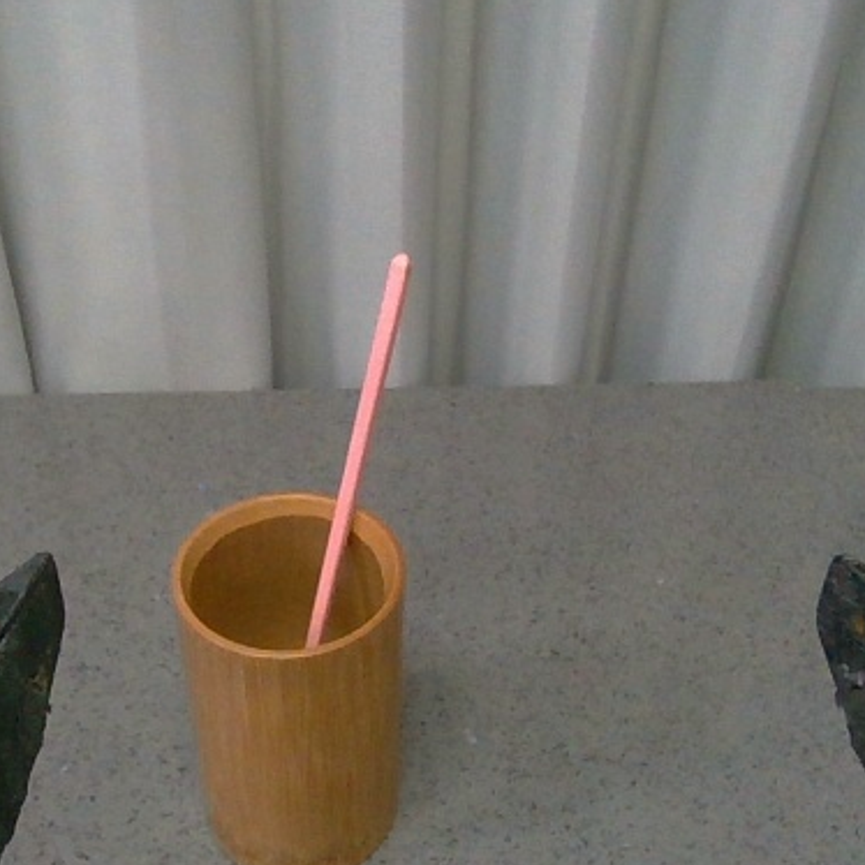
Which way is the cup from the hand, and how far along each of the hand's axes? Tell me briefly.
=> Head 1.0 in to the left, 7.0 in down and 5.0 in forward.
